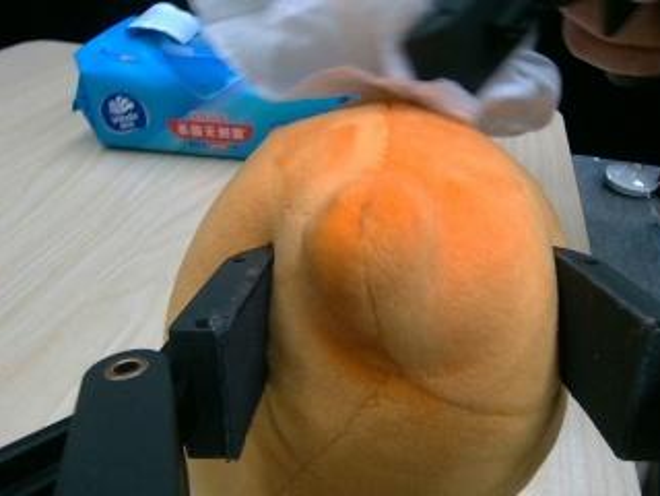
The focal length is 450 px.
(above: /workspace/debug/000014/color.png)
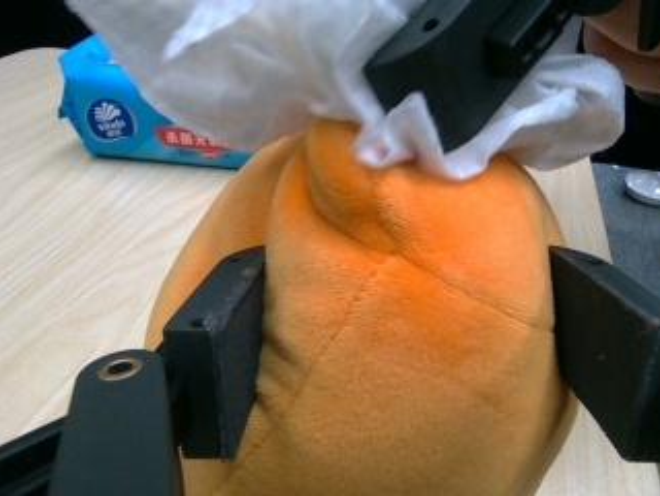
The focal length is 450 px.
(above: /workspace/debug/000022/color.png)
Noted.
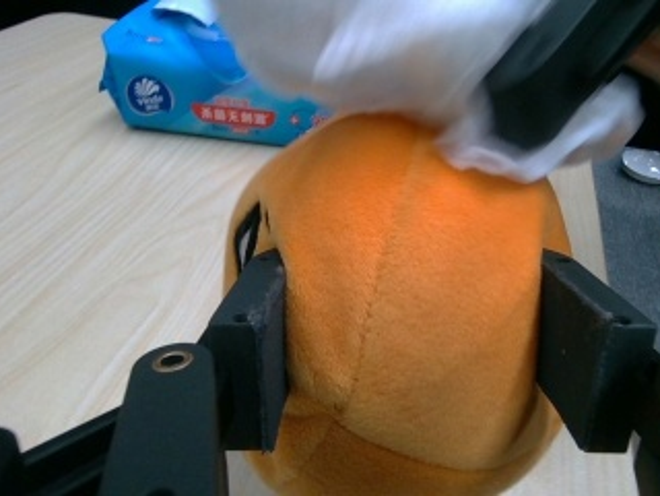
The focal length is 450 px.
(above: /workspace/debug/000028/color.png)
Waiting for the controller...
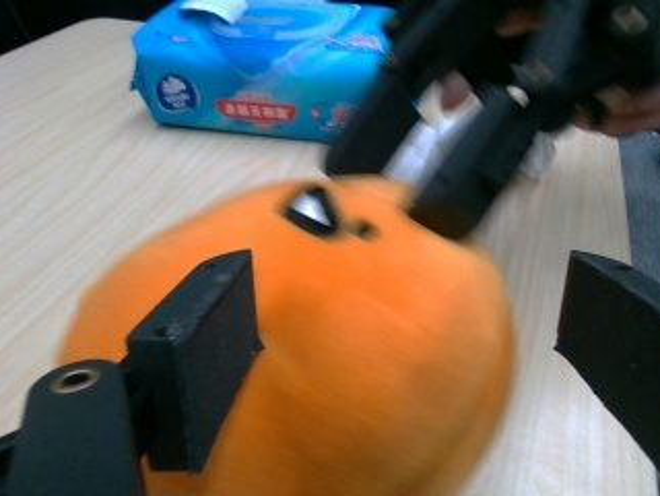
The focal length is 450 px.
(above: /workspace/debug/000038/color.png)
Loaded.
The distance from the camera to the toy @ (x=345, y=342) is 10.8 centimeters.
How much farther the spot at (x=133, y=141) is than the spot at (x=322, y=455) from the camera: 25.0 centimeters.
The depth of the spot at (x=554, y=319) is 21.5 centimeters.
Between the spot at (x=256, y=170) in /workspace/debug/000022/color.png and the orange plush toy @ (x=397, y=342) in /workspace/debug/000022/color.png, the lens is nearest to the orange plush toy @ (x=397, y=342) in /workspace/debug/000022/color.png.
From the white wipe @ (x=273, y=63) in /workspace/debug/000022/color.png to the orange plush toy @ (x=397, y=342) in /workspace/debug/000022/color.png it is 4.9 centimeters.
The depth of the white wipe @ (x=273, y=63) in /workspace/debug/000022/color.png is 7.3 centimeters.
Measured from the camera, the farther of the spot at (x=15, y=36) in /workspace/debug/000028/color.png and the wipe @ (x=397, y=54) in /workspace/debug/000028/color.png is the spot at (x=15, y=36) in /workspace/debug/000028/color.png.
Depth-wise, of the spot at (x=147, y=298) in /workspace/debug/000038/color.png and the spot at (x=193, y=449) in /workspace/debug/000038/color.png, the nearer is the spot at (x=193, y=449) in /workspace/debug/000038/color.png.
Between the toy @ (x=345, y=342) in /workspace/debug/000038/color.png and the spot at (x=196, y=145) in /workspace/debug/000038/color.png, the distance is 27.8 centimeters.
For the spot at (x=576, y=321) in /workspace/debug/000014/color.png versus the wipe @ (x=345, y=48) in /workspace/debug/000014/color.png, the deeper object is the wipe @ (x=345, y=48) in /workspace/debug/000014/color.png.
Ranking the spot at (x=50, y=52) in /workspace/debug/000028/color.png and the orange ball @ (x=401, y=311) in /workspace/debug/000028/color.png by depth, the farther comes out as the spot at (x=50, y=52) in /workspace/debug/000028/color.png.
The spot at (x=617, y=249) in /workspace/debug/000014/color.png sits 124.7 centimeters from the camera.
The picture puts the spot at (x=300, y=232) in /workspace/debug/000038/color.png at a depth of 12.5 centimeters.
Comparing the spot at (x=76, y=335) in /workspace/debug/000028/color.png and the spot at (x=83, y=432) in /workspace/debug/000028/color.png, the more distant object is the spot at (x=76, y=335) in /workspace/debug/000028/color.png.
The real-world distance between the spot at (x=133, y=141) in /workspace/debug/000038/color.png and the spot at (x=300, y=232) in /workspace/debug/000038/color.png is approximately 28.1 centimeters.
